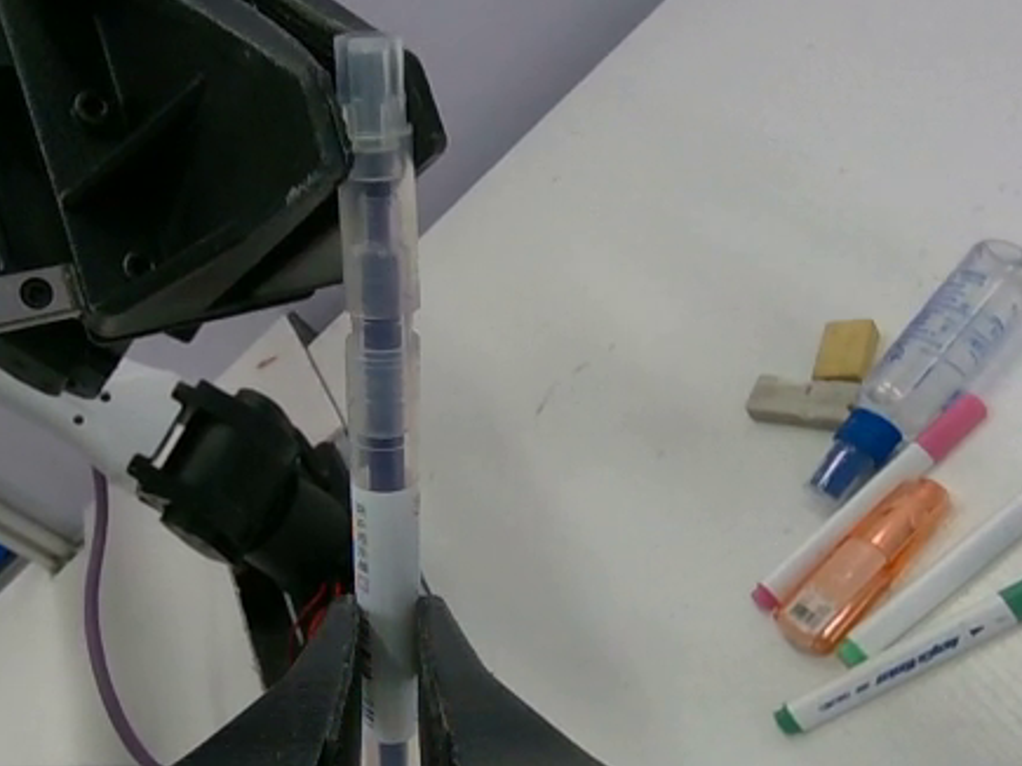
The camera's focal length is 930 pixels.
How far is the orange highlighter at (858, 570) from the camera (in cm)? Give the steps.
True span ≈ 8.6 cm
Edges: (794, 642), (937, 483)
Span in pixels = √((937 - 794)² + (642 - 483)²) = 214 px
Depth = focal length × true span / span in pixels = 930 × 8.6 / 214 = 37.4 cm
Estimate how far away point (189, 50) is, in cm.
13.3
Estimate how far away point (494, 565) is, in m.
0.512
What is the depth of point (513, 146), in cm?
73.6
